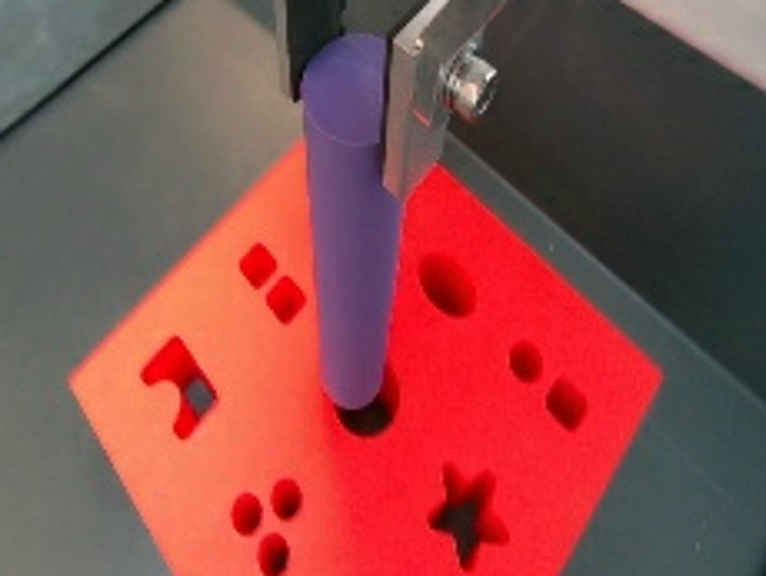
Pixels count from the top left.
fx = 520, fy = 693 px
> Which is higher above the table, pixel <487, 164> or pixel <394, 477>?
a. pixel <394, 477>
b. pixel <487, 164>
a
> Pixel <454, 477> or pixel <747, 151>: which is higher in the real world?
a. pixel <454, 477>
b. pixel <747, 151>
b
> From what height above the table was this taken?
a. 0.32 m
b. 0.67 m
a
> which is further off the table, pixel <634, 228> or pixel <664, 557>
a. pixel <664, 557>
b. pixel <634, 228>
b
